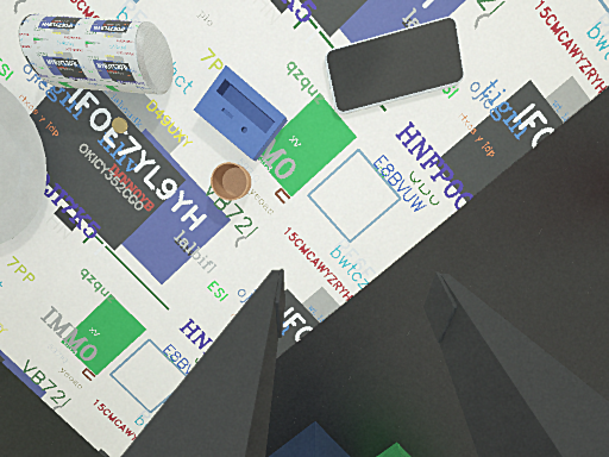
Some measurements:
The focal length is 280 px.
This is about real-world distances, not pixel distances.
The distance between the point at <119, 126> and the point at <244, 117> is 6.2 inches.
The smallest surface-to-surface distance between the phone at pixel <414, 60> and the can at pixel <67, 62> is 6.8 inches.
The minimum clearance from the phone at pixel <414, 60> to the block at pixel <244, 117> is 2.2 inches.
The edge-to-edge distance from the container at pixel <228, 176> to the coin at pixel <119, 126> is 5.0 inches.
